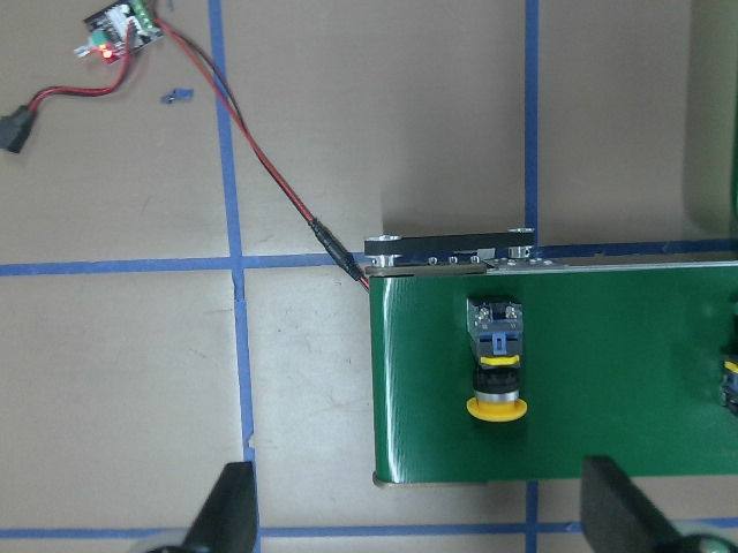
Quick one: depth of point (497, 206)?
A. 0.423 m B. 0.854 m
A. 0.423 m

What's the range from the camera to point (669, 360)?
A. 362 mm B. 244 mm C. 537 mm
A. 362 mm

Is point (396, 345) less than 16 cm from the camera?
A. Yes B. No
B. No

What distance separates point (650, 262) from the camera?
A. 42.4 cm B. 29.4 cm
A. 42.4 cm

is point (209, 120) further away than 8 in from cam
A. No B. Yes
B. Yes

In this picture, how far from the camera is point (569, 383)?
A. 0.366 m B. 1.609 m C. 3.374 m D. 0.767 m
A. 0.366 m

